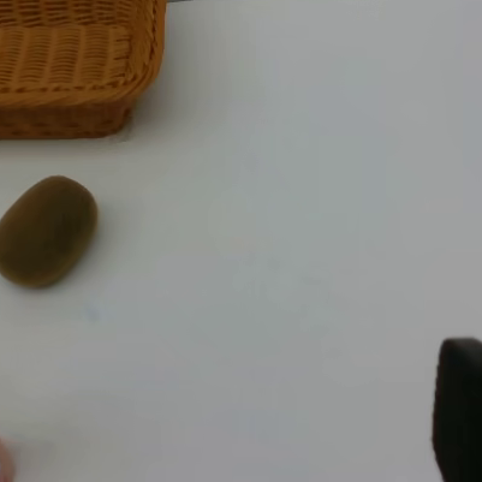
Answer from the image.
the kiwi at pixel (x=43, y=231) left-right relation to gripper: left
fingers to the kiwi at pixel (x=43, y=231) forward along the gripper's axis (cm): 31.4
